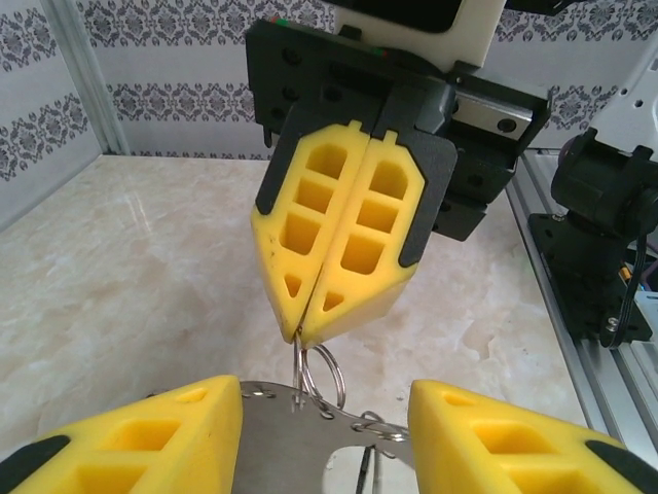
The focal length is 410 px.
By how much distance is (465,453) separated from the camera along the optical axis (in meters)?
0.062

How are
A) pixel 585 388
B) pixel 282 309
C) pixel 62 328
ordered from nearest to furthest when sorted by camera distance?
pixel 282 309 < pixel 585 388 < pixel 62 328

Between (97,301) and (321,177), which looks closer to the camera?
(321,177)

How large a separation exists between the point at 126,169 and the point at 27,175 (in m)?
0.148

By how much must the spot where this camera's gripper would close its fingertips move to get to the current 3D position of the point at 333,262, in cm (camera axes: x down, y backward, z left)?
(-3.1, -2.0, -0.2)

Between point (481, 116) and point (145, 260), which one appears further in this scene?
point (145, 260)

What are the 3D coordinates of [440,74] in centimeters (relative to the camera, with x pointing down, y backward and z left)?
(-5.9, -13.4, -4.0)

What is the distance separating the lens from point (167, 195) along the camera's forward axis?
627 millimetres

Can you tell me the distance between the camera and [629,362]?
0.357 m

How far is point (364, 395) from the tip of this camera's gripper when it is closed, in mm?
270

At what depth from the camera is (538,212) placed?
0.544 meters

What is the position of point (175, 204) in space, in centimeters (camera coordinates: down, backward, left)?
(-6.9, -60.6, 22.0)

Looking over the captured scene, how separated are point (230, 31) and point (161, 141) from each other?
26.9 centimetres

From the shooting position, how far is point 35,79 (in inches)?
25.64

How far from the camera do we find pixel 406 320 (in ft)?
1.338

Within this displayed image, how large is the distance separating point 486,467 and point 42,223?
68.1cm

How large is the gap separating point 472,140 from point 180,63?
69.8cm

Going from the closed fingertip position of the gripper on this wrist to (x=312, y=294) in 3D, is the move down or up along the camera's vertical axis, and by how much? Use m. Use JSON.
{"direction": "up", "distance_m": 0.022}

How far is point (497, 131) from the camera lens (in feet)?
0.452

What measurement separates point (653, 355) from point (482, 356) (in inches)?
5.98

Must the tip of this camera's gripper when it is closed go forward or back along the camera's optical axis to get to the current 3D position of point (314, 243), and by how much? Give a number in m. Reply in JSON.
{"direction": "forward", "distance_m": 0.022}

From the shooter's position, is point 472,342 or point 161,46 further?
point 161,46

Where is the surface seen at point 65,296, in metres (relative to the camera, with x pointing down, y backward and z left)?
(0.053, -0.458, 0.294)

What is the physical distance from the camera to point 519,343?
1.241 feet

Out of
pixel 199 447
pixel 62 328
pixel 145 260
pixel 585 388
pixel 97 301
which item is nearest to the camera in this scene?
pixel 199 447

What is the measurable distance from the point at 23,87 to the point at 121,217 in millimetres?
281

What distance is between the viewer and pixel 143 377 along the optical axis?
1.212 ft
